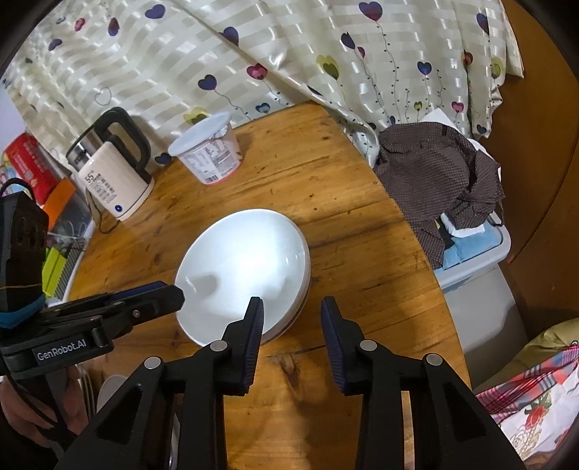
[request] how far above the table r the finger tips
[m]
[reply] To bring its tips level with the table, the hand must descend 0.054 m.
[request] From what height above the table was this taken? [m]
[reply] The camera is 0.174 m above the table.
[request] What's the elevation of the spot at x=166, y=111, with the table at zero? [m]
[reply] Measured up from the table, the spot at x=166, y=111 is at 0.129 m.
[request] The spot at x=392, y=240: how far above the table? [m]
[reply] Relative to the table, the height of the spot at x=392, y=240 is 0.000 m.
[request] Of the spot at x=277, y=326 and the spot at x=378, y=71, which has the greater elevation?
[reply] Of the spot at x=277, y=326 and the spot at x=378, y=71, the spot at x=277, y=326 is higher.
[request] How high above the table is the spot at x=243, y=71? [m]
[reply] Measured up from the table, the spot at x=243, y=71 is at 0.124 m.
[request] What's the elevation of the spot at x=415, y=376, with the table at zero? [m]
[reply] Measured up from the table, the spot at x=415, y=376 is at 0.087 m.
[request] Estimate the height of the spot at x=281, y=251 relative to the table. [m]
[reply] The spot at x=281, y=251 is 0.046 m above the table.
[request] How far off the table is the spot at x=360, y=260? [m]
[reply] Measured up from the table, the spot at x=360, y=260 is at 0.000 m.
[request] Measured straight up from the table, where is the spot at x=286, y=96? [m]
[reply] Relative to the table, the height of the spot at x=286, y=96 is 0.016 m.
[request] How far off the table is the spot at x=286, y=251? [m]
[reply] Measured up from the table, the spot at x=286, y=251 is at 0.048 m.
